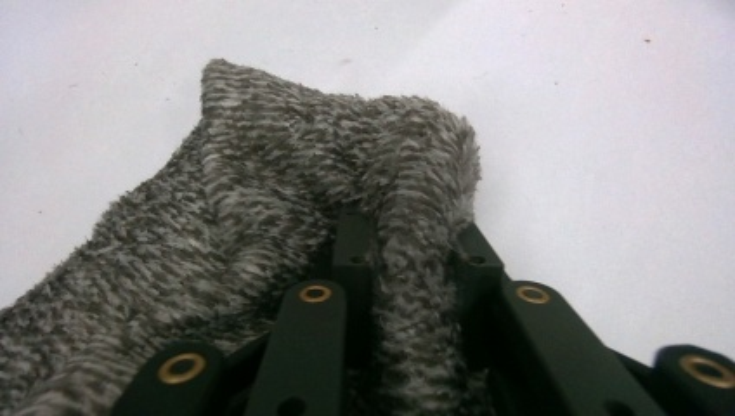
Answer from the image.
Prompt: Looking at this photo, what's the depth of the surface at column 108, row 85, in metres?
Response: 0.153 m

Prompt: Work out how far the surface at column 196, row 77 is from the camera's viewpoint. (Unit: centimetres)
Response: 15.3 cm

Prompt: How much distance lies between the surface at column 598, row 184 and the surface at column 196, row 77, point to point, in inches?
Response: 6.1 in

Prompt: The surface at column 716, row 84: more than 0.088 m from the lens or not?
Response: Yes

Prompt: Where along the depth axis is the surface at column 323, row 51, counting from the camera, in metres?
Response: 0.154 m

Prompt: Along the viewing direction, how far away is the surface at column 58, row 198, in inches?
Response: 5.3 in

